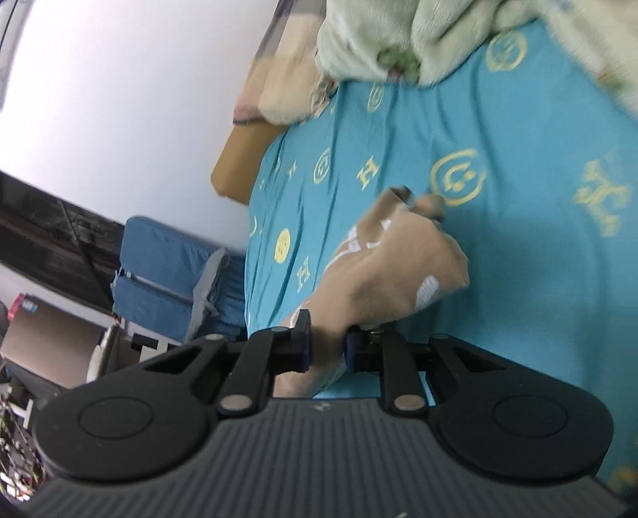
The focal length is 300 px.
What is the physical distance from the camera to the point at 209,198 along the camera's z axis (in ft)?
4.28

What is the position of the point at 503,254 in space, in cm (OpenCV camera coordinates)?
(14.7, 0.7, 21.1)

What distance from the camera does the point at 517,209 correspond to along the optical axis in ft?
0.70

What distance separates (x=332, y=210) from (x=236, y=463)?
1.502ft

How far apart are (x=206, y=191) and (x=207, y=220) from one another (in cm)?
15.5

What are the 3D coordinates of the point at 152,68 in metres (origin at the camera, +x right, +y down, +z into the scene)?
(-0.711, -0.735, 0.910)

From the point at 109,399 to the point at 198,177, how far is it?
134.2 cm

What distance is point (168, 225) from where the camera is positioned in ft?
4.42

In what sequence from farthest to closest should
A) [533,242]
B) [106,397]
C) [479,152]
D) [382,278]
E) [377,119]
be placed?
[377,119]
[479,152]
[533,242]
[382,278]
[106,397]

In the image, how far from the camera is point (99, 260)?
58.08 inches

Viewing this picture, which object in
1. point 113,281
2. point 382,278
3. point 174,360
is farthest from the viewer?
point 113,281

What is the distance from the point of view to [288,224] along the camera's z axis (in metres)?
0.65

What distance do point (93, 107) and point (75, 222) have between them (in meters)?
0.75

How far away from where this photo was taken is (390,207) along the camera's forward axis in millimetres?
188

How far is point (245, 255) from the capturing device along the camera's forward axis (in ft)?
4.94

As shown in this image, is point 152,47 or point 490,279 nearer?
point 490,279

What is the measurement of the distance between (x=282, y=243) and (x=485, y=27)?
563 millimetres

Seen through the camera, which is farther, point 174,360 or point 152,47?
point 152,47

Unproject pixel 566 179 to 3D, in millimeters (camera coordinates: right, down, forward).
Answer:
(195, -54, 175)

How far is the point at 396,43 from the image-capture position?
34.7 cm

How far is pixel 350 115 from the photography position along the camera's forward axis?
602mm

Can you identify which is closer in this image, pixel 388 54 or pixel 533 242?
pixel 533 242

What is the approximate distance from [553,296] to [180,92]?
1315mm
